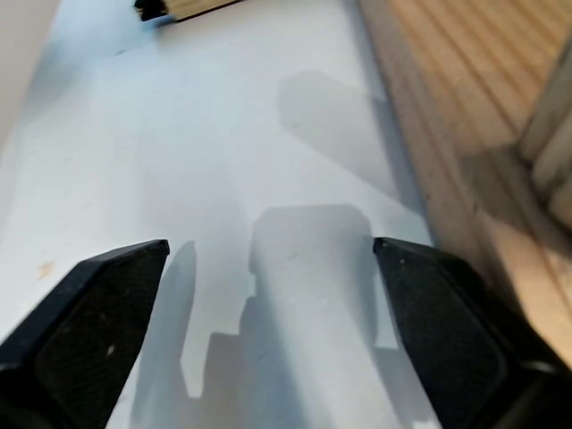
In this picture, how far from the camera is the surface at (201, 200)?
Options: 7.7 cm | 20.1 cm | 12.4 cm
12.4 cm

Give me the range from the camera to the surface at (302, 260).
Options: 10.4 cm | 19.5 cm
10.4 cm

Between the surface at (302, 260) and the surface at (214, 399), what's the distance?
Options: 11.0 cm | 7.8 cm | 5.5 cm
5.5 cm

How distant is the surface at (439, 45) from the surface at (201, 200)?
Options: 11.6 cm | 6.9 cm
11.6 cm

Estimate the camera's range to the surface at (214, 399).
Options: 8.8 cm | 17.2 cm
8.8 cm

